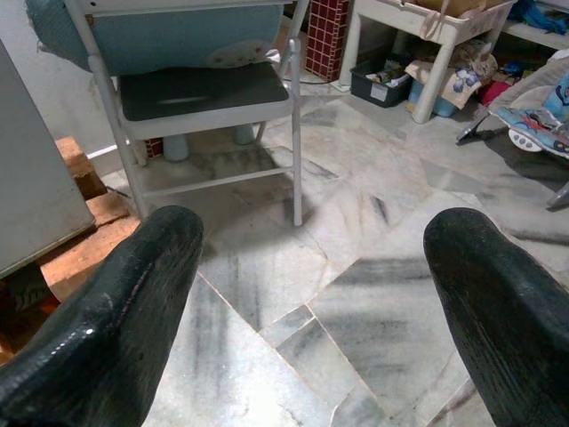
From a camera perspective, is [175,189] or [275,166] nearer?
[175,189]

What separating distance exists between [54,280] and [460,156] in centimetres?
124.5

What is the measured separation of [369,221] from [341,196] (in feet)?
0.40

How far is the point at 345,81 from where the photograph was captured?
5.148 feet

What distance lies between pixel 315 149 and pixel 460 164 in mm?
502

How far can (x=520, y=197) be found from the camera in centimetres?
112.3

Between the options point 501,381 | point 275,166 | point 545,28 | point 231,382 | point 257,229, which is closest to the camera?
point 501,381

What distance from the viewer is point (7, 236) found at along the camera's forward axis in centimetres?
62.2

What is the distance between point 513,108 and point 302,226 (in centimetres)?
81.4

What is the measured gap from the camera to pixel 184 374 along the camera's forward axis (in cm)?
74.7

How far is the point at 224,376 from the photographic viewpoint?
0.75m

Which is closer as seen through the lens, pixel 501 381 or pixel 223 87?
pixel 501 381

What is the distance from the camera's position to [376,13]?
1.33 m

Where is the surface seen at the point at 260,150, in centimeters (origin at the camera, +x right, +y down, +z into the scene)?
(-8.5, -20.6, 126.3)

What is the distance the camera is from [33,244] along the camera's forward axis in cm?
66.3

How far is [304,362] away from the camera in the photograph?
2.532 ft

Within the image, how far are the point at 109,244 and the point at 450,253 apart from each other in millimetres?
765

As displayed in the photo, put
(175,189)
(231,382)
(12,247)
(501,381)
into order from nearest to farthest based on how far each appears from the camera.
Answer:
(501,381) < (12,247) < (231,382) < (175,189)

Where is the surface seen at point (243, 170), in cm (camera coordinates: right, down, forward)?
(-13.7, -13.0, 119.3)

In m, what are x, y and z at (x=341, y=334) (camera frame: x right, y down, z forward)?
(0.130, 0.284, 0.815)

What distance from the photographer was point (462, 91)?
1319mm

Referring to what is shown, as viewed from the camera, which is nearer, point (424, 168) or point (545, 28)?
point (424, 168)

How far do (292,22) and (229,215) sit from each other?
53.6cm
